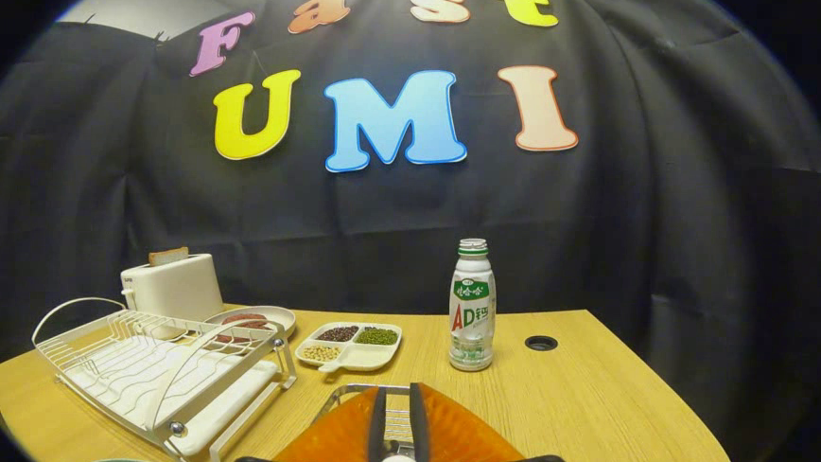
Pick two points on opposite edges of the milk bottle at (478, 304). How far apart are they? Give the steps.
Real size ~ 5.9 cm
Edge pixels: (449, 304), (496, 304)
Size in the image = 496 - 449 = 47 px
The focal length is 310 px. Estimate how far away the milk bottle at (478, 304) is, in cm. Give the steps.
Distance = focal length * real size / size in the image = 310 * 5.9 / 47 = 38.9 cm
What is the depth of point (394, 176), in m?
0.711
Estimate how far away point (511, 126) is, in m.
0.650
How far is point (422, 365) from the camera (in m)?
0.428
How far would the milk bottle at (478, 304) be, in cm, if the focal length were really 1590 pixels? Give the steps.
Distance = focal length * real size / size in the image = 1590 * 5.9 / 47 = 199.6 cm
